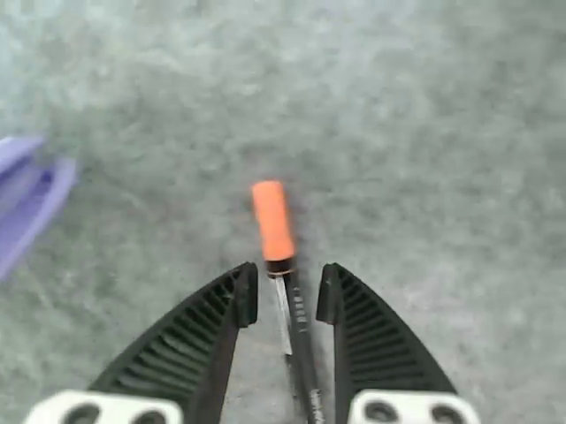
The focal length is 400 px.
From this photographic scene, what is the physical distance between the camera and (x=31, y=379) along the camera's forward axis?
154 millimetres

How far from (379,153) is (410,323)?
0.202ft

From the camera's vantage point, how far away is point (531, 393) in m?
0.14

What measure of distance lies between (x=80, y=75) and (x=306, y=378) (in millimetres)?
127

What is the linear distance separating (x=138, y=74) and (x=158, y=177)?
3.4cm

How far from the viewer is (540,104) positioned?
12.6 cm

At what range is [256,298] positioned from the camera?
13.2 centimetres

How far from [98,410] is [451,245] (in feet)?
0.37

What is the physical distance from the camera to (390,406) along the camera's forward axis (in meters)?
0.07

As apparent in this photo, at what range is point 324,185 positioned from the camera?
0.13m

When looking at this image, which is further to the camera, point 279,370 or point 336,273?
point 279,370

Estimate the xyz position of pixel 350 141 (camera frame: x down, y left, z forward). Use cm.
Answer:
(-2.3, -1.9, 13.1)

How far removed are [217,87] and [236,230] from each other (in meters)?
0.05

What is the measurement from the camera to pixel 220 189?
13.6 cm

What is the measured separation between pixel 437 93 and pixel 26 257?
15.2 cm

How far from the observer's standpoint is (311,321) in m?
0.14

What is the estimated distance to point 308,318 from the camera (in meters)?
0.14

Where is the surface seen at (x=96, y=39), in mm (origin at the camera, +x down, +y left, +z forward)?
(-56, 63, 129)

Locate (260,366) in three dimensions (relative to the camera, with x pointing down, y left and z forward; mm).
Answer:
(57, 11, 148)
